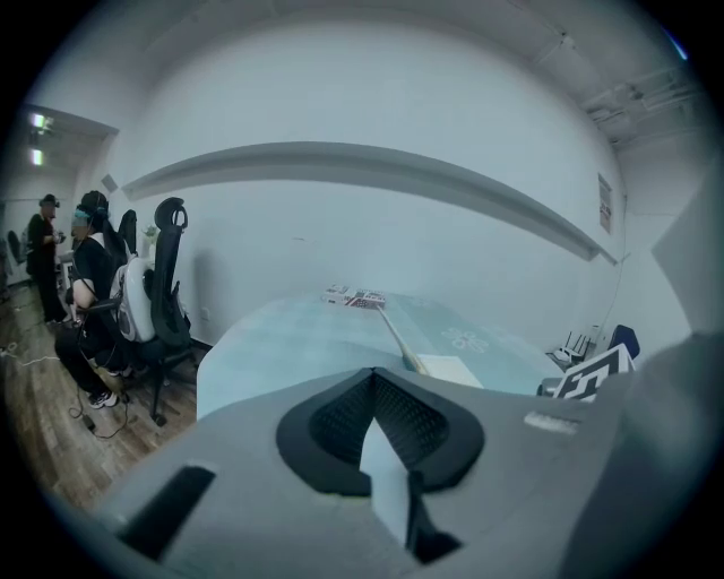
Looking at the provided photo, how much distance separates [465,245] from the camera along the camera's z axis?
941 mm

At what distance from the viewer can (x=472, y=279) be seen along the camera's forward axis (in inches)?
38.89

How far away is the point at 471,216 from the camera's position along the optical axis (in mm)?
901

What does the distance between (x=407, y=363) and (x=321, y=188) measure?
3.165 ft

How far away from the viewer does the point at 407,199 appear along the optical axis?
2.915 ft

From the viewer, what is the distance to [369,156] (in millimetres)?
791

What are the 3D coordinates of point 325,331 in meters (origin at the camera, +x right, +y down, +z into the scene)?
(-0.112, 0.122, 0.458)

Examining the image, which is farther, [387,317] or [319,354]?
[387,317]

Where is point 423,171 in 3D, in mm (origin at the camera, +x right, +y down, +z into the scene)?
(334, -674, 844)

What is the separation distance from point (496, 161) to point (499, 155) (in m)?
0.055

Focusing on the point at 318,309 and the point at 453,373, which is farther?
the point at 318,309

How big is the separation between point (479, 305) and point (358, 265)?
2.784ft

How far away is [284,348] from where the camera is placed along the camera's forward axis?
0.353 meters

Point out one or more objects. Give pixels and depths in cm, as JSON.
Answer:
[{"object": "small printed box", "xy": [356, 297], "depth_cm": 69.3}]

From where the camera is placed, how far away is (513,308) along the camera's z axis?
40.68 inches

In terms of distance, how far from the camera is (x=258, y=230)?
0.925 m

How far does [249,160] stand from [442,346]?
1.438m

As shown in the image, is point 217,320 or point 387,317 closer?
point 387,317
